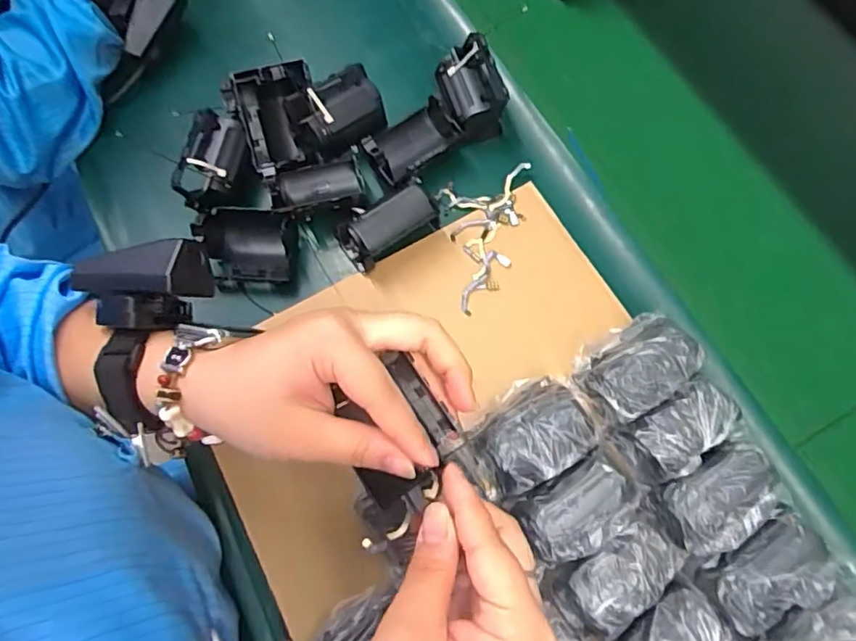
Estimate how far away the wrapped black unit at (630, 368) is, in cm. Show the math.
Edge pixels: (593, 409), (694, 339)
Actual size ≈ 8.0 cm
Size in the image = √((694 − 593)² + (409 − 339)²) = 123 px
Focal length ≈ 570 px
Distance from the camera = focal length × actual size ÷ size in the image = 570 × 8.0 ÷ 123 = 37.1 cm
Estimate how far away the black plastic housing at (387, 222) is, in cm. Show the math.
Edge pixels: (345, 253), (433, 199)
Actual size ≈ 7.6 cm
Size in the image = √((433 − 345)² + (253 − 199)²) = 103 px
Distance from the camera = focal length × actual size ÷ size in the image = 570 × 7.6 ÷ 103 = 42.1 cm
